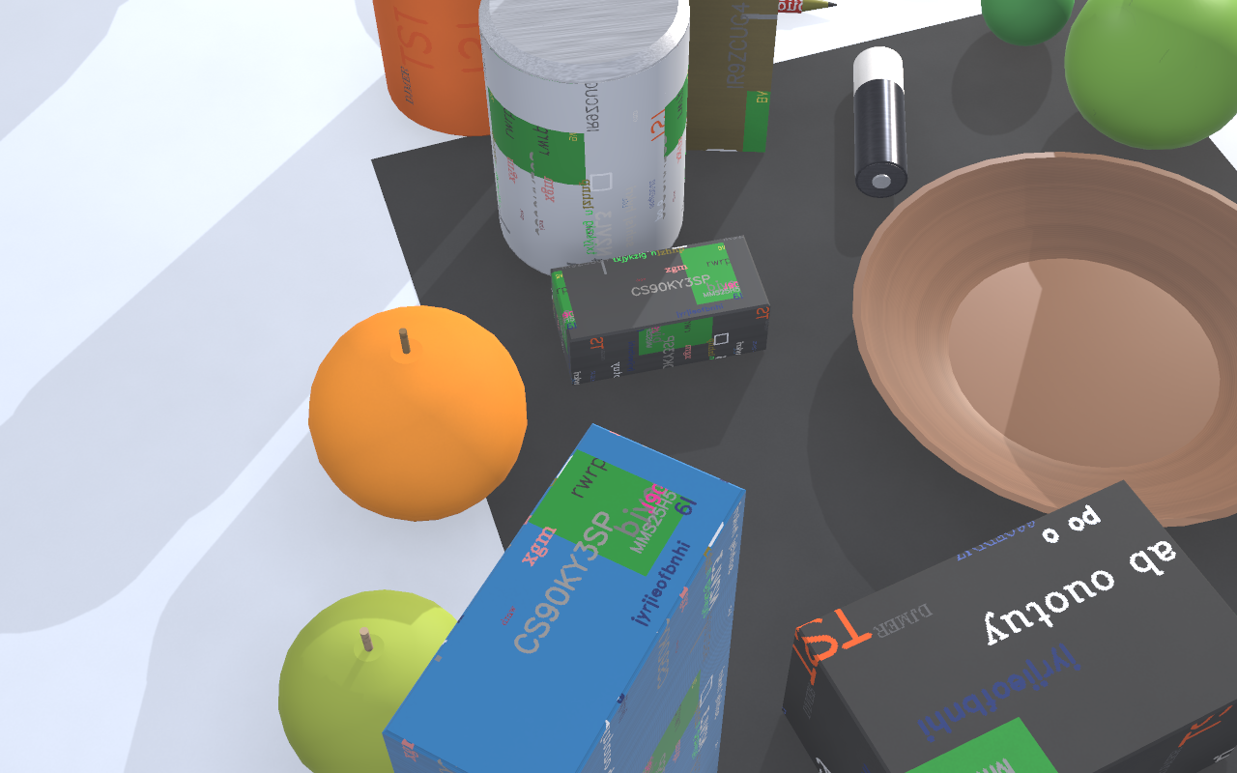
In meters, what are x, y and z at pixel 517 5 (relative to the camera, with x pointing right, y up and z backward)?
(-0.035, 0.132, -0.526)

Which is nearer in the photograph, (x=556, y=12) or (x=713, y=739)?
(x=713, y=739)

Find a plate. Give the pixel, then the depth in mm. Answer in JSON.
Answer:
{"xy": [1062, 330], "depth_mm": 572}

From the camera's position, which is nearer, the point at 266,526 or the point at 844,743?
the point at 844,743

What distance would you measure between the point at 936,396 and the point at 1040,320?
61 millimetres

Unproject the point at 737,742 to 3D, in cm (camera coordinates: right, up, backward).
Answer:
(3.8, -11.2, -47.7)

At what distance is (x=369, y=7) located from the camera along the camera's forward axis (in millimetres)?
698

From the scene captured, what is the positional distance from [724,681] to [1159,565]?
14.2cm

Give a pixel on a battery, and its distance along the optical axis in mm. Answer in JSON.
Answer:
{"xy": [879, 123], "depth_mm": 617}

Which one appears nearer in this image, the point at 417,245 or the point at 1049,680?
the point at 1049,680

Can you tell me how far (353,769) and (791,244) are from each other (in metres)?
0.279

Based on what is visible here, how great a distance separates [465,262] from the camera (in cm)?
60.2

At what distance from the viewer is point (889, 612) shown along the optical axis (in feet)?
1.449

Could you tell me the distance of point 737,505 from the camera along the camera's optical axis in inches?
13.13

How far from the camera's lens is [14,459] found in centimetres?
54.6

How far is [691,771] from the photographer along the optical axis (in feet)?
1.361

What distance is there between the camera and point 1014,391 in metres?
0.555

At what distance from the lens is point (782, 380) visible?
56.4 centimetres

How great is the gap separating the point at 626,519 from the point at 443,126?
343mm
